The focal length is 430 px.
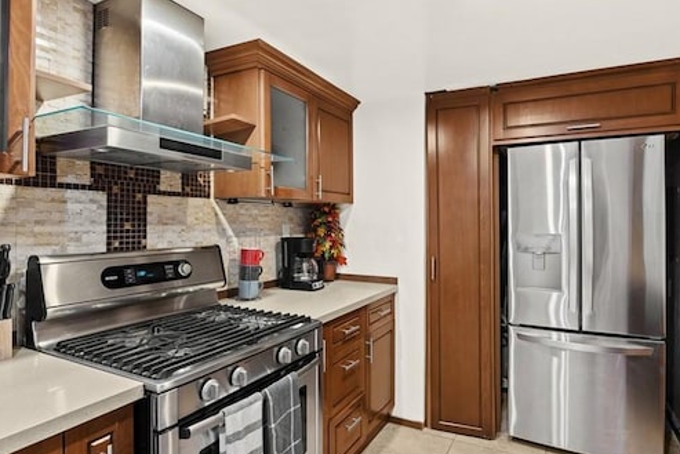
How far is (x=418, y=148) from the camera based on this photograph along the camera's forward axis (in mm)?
2824

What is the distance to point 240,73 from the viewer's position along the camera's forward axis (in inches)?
85.4

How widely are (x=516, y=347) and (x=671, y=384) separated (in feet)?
3.82

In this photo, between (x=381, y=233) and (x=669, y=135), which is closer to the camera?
(x=669, y=135)

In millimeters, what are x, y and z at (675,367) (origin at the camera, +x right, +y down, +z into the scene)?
(2103, 882, 2602)

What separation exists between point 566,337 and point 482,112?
4.68 feet

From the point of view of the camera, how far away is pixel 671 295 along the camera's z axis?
8.55 feet

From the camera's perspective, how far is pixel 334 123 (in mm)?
2820

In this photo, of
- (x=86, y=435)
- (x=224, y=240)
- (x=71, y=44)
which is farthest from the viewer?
(x=224, y=240)

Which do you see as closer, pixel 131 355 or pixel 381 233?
pixel 131 355

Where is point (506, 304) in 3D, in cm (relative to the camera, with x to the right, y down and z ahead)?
(104, 48, 263)

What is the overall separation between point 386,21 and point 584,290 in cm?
179

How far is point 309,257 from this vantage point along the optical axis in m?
2.82

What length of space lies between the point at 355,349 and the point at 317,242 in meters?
0.90

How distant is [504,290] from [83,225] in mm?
2436

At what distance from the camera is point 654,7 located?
5.39 ft

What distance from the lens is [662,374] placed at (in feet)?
7.27

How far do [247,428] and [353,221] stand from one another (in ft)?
6.06

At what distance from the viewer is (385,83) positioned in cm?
262

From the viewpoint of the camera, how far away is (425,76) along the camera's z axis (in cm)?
249

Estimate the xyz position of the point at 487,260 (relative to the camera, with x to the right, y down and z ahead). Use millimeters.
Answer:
(922, 206, 2630)

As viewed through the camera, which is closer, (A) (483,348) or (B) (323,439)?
(B) (323,439)

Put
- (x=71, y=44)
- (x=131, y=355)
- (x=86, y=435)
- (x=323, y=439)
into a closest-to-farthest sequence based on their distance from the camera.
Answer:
(x=86, y=435), (x=131, y=355), (x=71, y=44), (x=323, y=439)
